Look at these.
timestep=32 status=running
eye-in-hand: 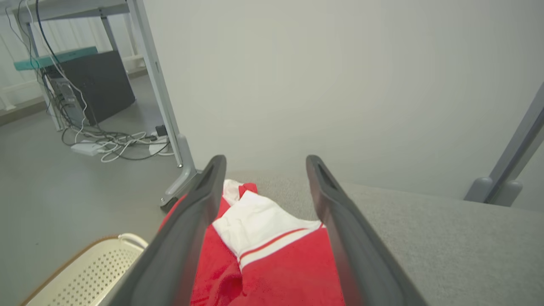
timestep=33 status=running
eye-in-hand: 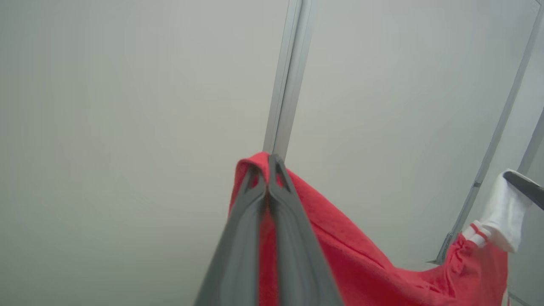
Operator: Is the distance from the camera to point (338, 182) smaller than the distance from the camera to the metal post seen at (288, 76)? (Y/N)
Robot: N
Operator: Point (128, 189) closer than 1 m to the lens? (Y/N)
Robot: Y
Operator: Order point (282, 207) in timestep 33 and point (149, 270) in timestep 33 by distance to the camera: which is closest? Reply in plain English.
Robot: Point (282, 207) in timestep 33, by the look of it.
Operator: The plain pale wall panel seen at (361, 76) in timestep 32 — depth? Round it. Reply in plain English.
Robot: Maybe 0.50 m.
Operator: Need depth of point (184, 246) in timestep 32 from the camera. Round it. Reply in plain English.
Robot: I'd estimate 0.06 m.
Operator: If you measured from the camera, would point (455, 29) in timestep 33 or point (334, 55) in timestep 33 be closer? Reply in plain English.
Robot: That's point (334, 55) in timestep 33.
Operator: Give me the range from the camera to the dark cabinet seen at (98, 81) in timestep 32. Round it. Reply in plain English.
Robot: I'd say 1.48 m.
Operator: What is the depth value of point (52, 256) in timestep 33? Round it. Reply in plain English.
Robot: 0.41 m.
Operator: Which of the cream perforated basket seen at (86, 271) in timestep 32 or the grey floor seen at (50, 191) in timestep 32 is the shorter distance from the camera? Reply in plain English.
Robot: It's the cream perforated basket.
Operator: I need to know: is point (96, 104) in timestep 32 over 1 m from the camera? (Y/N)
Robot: Y
